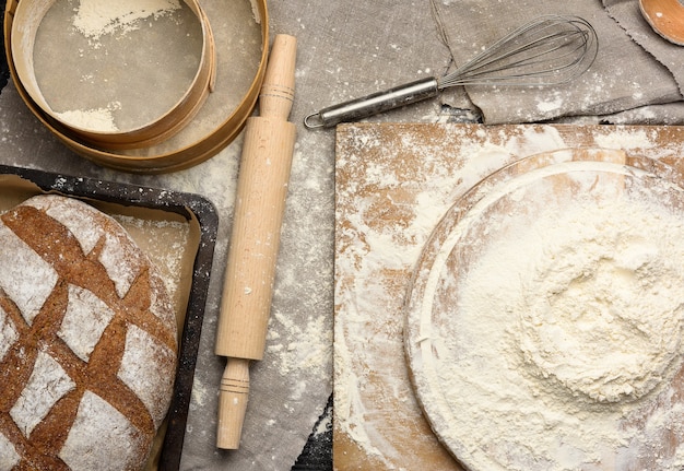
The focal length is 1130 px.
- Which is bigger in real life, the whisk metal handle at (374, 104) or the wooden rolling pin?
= wooden rolling pin
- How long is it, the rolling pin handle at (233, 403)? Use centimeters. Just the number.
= 9.3
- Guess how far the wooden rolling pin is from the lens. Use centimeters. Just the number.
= 115.1
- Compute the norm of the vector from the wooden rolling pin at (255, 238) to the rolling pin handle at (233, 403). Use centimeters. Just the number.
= 16.8
